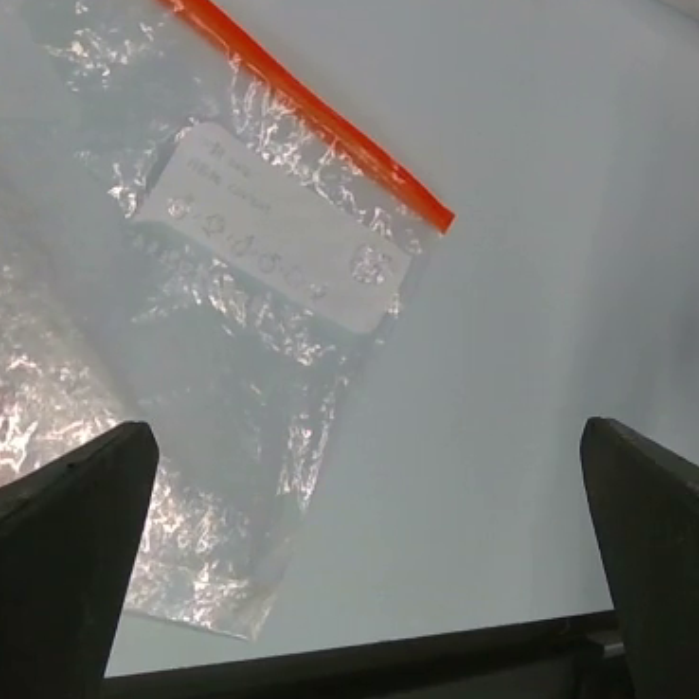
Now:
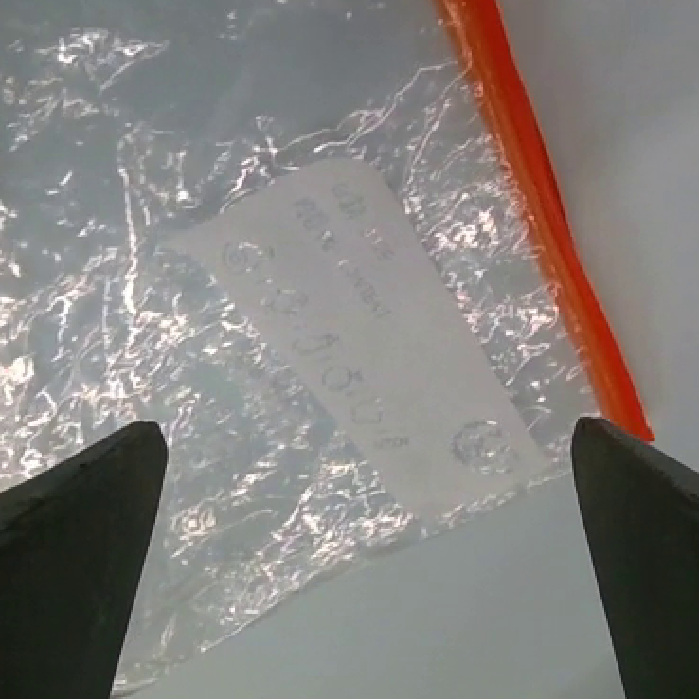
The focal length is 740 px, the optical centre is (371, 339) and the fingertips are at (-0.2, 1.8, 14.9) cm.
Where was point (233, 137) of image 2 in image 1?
[141, 140]
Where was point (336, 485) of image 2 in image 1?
[307, 336]
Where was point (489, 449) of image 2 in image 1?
[376, 265]
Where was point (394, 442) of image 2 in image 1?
[321, 290]
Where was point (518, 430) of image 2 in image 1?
[382, 243]
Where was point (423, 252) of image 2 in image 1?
[266, 161]
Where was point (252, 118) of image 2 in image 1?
[145, 125]
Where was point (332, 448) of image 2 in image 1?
[288, 311]
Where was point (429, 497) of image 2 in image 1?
[362, 316]
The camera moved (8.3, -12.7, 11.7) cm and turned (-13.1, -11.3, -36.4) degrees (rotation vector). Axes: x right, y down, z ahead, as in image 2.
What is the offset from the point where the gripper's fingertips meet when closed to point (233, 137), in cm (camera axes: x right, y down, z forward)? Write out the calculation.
In image 1: (141, 140)
Lens distortion: small
Corrected for the turn = (141, 140) rotated by (13.1, 11.3, 36.4) degrees = (498, -103)
Shift in x = 498 - 233 = 265 px
Pixels from centre = 498 - 371 = 127 px
Depth = (focal length * move right - pixels from centre * move ahead) / shift = (740 * 8.3 - 127 * 11.7) / 265 = (6142 - 1485.9) / 265 = 4656.1 / 265 = 17.6 cm
Right of the camera = (x - centre x) * depth / focal length = (233 - 371) * 17.6 / 740 = -3.3 cm
Down from the camera = (y - centre y) * depth / focal length = (137 - 339) * 17.6 / 740 = -4.8 cm
From the fingertips = (right, down, depth) - fingertips = (-3.3, -4.8, 17.6) - (-0.2, 1.8, 14.9) = (-3.1, -6.6, 2.7) cm
Between the fingers? no
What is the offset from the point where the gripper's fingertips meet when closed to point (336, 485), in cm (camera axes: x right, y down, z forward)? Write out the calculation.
In image 1: (307, 336)
Lens distortion: small
Corrected for the turn = (307, 336) rotated by (13.1, 11.3, 36.4) degrees = (513, 181)
Shift in y = 181 - 485 = -304 px
Pixels from centre = 181 - 339 = -158 px
Depth = (focal length * move down - pixels from centre * move ahead) / shift = (740 * (-12.7) - (-158) * 11.7) / (-304) = (-9398 - (-1848.6)) / (-304) = -7549.4 / (-304) = 24.8 cm
Right of the camera = (x - centre x) * depth / focal length = (336 - 371) * 24.8 / 740 = -1.2 cm
Down from the camera = (y - centre y) * depth / focal length = (485 - 339) * 24.8 / 740 = 4.9 cm
From the fingertips = (right, down, depth) - fingertips = (-1.2, 4.9, 24.8) - (-0.2, 1.8, 14.9) = (-1.0, 3.1, 9.9) cm
Between the fingers? no
